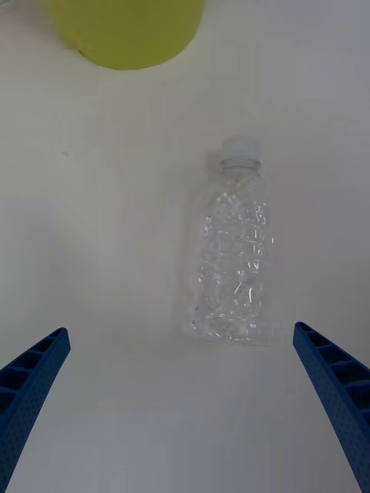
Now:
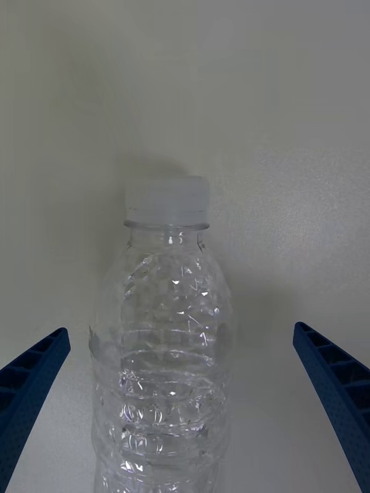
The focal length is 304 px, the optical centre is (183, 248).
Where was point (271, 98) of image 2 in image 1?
[281, 131]
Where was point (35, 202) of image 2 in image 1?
[158, 168]
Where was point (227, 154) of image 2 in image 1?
[261, 153]
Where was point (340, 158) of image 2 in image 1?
[315, 158]
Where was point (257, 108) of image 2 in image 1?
[275, 135]
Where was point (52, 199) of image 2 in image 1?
[167, 167]
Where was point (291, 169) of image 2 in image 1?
[293, 161]
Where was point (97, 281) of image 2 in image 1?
[187, 211]
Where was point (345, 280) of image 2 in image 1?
[326, 216]
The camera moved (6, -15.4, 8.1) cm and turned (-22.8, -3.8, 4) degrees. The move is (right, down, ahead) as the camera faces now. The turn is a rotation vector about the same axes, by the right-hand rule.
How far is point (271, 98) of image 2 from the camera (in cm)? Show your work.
In image 1: (281, 131)
Lens distortion: small
Without the rotation = (281, 131) rotated by (22.8, 3.8, -4) degrees = (322, -62)
Disparity in y = -62 - 98 = -160 px
Pixels from centre = -62 - 248 = -310 px
Depth = (focal length × move down - pixels from centre × move ahead) / disparity = (304 × (-15.4) - (-310) × 8.1) / (-160) = (-4681.6 - (-2511)) / (-160) = -2170.6 / (-160) = 13.6 cm
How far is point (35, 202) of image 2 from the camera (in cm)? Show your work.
In image 1: (158, 168)
Lens distortion: small
Without the rotation = (158, 168) rotated by (22.8, 3.8, -4) degrees = (164, 17)
Disparity in y = 17 - 202 = -185 px
Pixels from centre = 17 - 248 = -231 px
Depth = (focal length × move down - pixels from centre × move ahead) / disparity = (304 × (-15.4) - (-231) × 8.1) / (-185) = (-4681.6 - (-1871.1)) / (-185) = -2810.5 / (-185) = 15.2 cm
